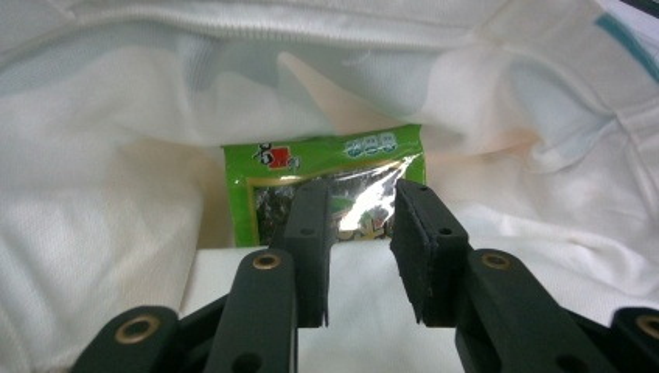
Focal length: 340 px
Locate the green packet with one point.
(342, 151)
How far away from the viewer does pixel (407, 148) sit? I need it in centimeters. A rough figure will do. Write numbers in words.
Nineteen centimetres
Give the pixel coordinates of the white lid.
Not in this picture
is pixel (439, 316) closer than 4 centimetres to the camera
No
